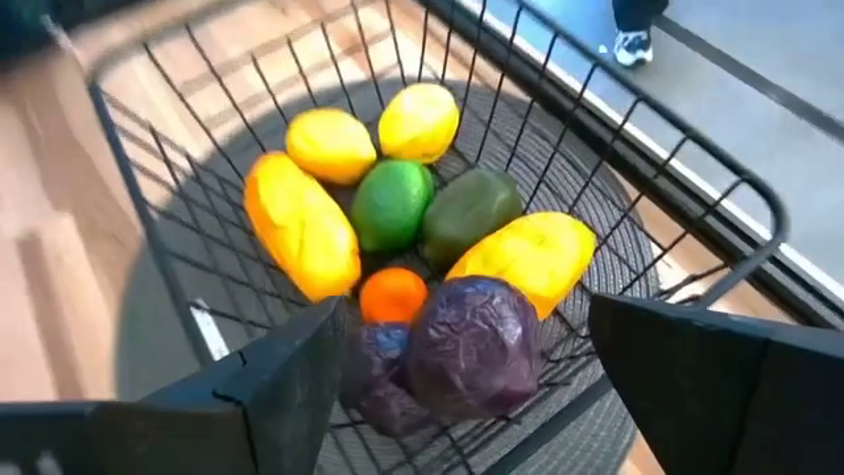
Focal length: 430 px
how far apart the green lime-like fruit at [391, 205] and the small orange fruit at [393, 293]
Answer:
Approx. 5.7 cm
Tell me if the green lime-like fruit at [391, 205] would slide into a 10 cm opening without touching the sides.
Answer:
Yep
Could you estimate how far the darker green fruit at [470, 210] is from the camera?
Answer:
Approx. 26.8 cm
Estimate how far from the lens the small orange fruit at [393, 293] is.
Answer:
Approx. 25.9 cm
